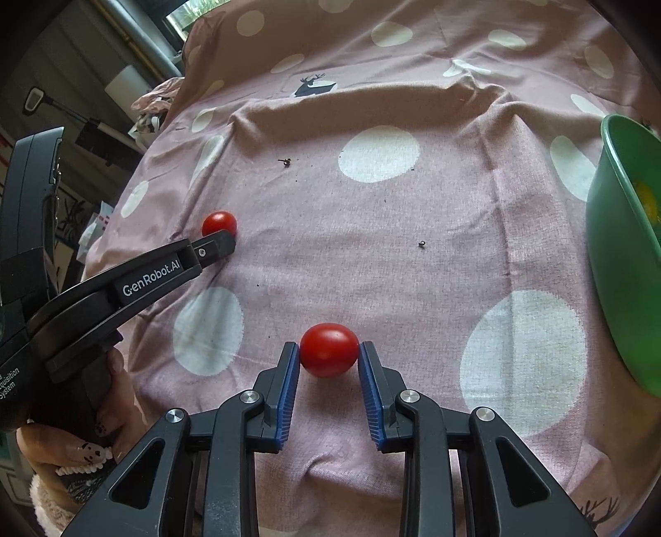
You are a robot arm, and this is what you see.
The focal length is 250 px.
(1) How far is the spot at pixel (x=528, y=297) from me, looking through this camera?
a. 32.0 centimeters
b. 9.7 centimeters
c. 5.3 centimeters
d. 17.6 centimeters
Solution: b
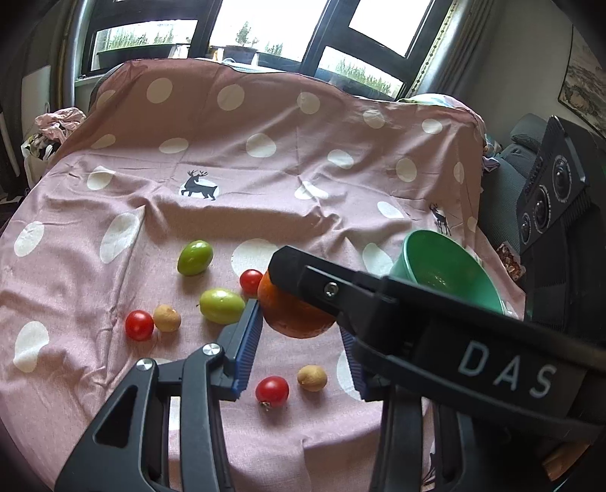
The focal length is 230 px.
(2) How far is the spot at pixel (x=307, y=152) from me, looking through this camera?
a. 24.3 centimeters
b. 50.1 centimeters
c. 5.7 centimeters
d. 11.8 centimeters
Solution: b
